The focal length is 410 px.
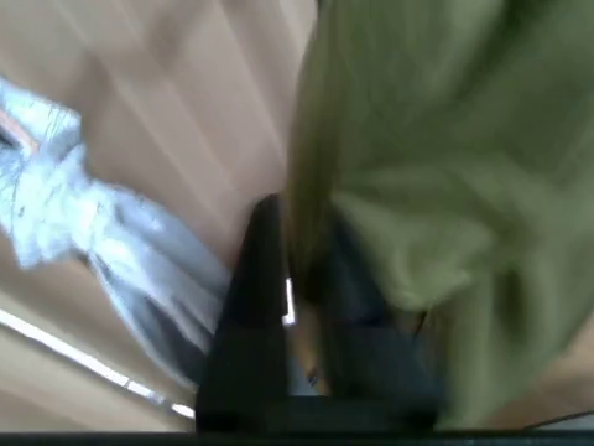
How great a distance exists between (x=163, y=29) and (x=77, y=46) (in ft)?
0.494

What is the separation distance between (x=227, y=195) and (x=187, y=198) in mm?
107

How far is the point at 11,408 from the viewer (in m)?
0.687

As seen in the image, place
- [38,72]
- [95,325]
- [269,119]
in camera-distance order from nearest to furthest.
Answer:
[38,72]
[95,325]
[269,119]

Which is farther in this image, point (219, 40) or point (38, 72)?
point (219, 40)

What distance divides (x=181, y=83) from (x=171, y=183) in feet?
0.618

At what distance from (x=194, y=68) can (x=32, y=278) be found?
453 millimetres

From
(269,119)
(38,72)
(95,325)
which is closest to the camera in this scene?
(38,72)

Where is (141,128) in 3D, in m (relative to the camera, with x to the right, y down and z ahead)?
(-0.272, -0.165, 0.676)

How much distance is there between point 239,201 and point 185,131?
0.234 metres

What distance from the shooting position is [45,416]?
2.453 feet

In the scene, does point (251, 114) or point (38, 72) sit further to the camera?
point (251, 114)

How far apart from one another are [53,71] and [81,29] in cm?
7.3

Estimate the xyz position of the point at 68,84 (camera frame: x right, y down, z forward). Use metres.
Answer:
(-0.337, -0.204, 0.561)

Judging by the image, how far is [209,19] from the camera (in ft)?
2.314

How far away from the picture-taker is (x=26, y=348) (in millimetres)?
629

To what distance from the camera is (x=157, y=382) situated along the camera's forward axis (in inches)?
35.30

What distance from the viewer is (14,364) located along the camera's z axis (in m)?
0.633

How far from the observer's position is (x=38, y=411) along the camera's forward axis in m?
0.731

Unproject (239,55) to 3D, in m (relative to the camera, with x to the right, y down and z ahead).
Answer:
(-0.115, -0.330, 0.782)

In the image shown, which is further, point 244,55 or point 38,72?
point 244,55

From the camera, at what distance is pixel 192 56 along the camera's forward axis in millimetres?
705

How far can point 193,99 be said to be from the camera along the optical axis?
73.9 centimetres
